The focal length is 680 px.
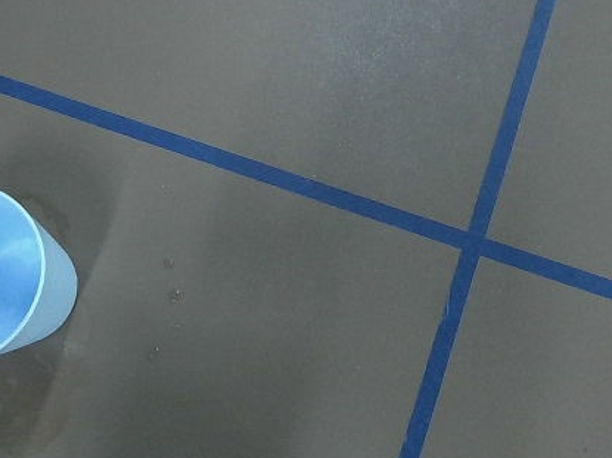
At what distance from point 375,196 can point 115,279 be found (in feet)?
0.483

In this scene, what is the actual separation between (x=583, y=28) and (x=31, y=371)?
35.9 cm

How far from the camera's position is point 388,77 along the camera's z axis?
1.264 feet

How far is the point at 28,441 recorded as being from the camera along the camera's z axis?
345mm

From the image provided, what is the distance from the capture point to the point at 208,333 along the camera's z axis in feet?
1.178

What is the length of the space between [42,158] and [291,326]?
0.166 metres

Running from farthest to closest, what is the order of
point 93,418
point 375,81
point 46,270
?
point 375,81
point 93,418
point 46,270

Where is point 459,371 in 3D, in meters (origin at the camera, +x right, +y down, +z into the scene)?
(0.080, 0.074, 0.362)

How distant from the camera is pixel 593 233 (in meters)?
0.377

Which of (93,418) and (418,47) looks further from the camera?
(418,47)

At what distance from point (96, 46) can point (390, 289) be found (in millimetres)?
214

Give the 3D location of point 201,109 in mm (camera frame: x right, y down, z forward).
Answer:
(-59, -67, 378)

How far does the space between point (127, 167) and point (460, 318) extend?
0.649 feet

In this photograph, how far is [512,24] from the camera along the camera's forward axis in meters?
0.393

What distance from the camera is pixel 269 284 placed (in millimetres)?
364

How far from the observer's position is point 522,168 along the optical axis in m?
0.380

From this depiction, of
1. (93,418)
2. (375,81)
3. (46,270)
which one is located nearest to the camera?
(46,270)

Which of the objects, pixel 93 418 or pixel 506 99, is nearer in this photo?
pixel 93 418

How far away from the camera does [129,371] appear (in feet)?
1.160

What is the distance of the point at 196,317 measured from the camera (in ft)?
1.181

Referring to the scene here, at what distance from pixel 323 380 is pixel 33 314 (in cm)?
15.2

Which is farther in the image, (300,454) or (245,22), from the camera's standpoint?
(245,22)

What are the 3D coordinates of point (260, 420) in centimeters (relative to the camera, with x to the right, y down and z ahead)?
(-2.4, 9.9, 35.4)
